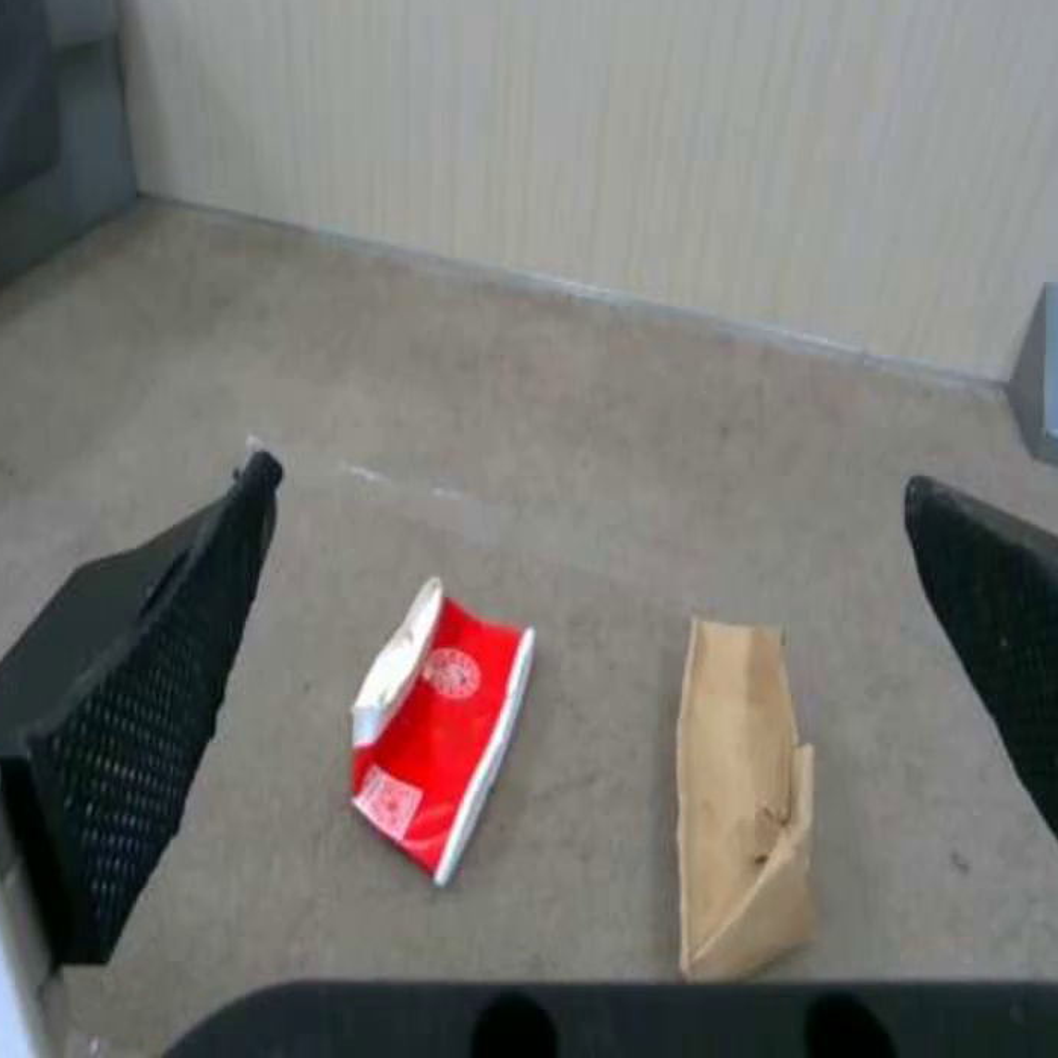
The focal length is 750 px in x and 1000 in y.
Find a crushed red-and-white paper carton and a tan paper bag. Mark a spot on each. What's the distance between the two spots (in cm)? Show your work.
Crushed red-and-white paper carton: pixel (438, 704), depth: about 49.9 cm
Tan paper bag: pixel (746, 772), depth: about 45.6 cm
Difference in the image plane: about 19.6 cm
Depth difference = 49.9 - 45.6 = 4.3 cm
Total distance = sqrt(difference in the image plane^2 + depth difference^2) = sqrt(19.6^2 + 4.3^2) = 20.1 cm
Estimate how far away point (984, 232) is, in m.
0.89
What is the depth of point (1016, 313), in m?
0.92
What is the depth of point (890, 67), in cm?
84.8
